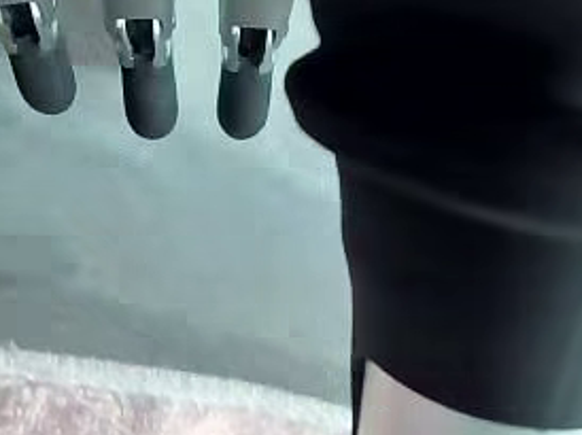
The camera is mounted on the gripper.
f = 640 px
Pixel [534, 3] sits 5.0 centimeters from the camera.
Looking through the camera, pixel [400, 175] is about 5.7 centimeters away.
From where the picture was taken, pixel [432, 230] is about 5.8 centimeters away.
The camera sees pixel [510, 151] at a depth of 5.3 centimeters.
